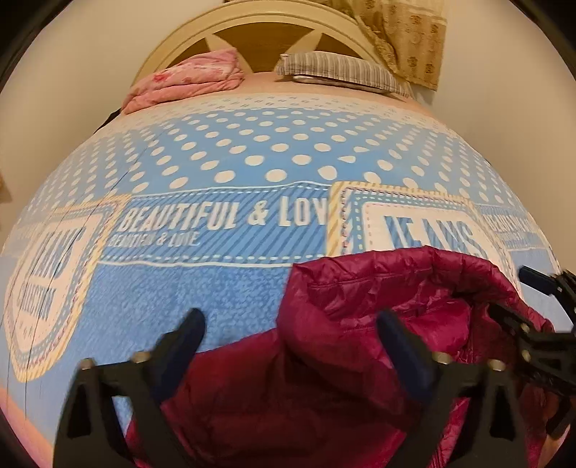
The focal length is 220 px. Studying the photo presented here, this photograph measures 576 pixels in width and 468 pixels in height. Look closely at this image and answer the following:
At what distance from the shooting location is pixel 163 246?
213 millimetres

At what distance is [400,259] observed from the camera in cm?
15.8

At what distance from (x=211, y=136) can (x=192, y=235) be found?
273 mm

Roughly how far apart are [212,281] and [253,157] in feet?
0.737

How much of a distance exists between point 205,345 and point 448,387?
0.164m

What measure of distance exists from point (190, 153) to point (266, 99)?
38.1cm

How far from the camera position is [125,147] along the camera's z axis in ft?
1.303

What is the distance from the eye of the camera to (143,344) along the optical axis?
146mm

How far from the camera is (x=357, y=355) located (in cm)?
9.6

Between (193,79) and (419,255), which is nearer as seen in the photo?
(419,255)

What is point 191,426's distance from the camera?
0.097 m

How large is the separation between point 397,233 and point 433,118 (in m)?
0.879

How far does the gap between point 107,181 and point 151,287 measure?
0.303 meters

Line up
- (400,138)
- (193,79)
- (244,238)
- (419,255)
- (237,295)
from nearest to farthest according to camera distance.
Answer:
1. (419,255)
2. (237,295)
3. (244,238)
4. (400,138)
5. (193,79)

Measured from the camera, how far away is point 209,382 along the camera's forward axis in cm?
11.3

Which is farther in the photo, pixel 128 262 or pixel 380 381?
pixel 128 262

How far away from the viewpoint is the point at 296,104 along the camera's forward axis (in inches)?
21.63

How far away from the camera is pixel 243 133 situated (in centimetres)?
39.8

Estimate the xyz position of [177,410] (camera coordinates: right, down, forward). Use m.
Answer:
(-0.072, 0.104, 0.100)

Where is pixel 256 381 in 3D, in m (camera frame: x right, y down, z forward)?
(-0.021, 0.082, 0.117)

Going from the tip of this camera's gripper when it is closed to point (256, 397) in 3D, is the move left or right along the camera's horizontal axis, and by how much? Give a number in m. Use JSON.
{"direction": "left", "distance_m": 0.020}

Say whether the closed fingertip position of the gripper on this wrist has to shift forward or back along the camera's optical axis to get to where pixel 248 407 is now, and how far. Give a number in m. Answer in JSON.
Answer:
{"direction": "back", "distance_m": 0.022}

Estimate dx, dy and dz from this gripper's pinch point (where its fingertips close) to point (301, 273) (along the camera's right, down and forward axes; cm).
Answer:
(0.7, -1.8, 0.9)

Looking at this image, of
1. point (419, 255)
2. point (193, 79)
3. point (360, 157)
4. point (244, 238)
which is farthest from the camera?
point (193, 79)

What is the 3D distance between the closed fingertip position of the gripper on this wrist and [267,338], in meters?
0.031

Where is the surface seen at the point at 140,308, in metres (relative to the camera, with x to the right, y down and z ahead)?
(-0.138, 0.056, 0.166)

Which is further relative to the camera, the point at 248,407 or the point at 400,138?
the point at 400,138
